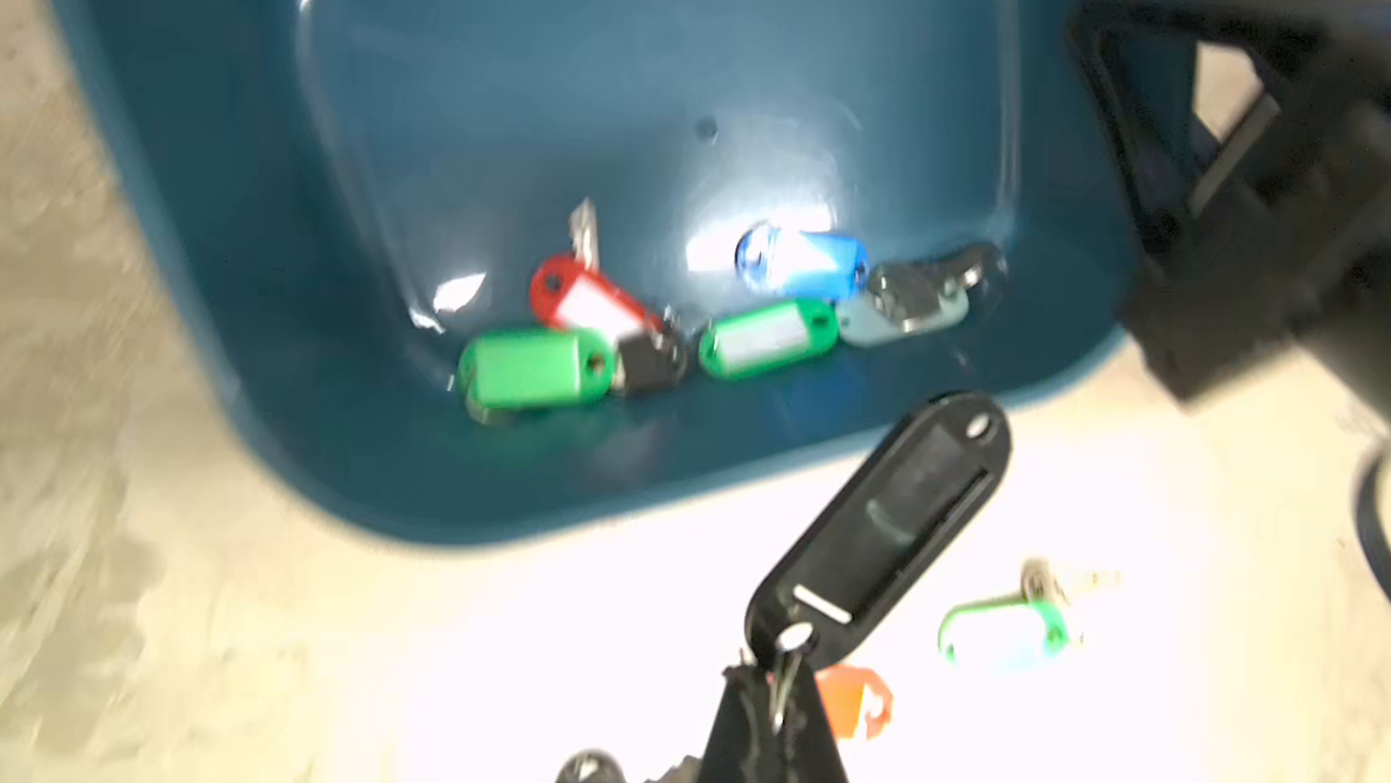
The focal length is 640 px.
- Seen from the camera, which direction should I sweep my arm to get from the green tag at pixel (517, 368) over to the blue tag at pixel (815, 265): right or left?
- right
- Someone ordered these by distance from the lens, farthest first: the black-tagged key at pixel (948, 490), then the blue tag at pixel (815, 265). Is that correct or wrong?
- wrong
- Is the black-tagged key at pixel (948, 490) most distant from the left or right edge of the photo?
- left
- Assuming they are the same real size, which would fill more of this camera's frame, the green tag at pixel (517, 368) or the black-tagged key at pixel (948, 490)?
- the black-tagged key
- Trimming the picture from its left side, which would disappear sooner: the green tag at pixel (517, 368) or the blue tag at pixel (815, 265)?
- the green tag
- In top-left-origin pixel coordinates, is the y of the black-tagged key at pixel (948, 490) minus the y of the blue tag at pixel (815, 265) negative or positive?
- positive
